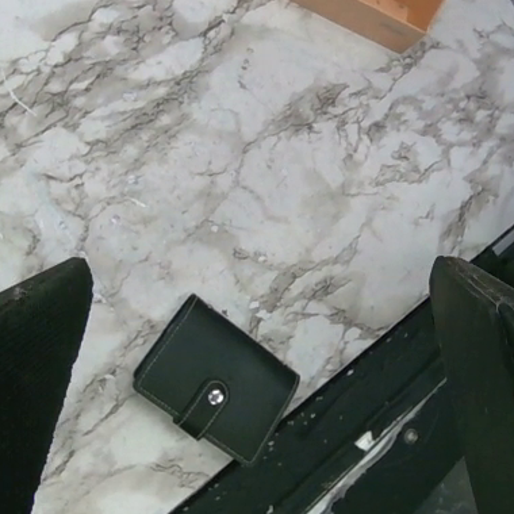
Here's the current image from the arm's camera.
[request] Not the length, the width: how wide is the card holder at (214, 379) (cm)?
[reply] Approx. 10.5 cm.
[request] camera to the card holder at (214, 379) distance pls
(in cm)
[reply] Approx. 41.0 cm.
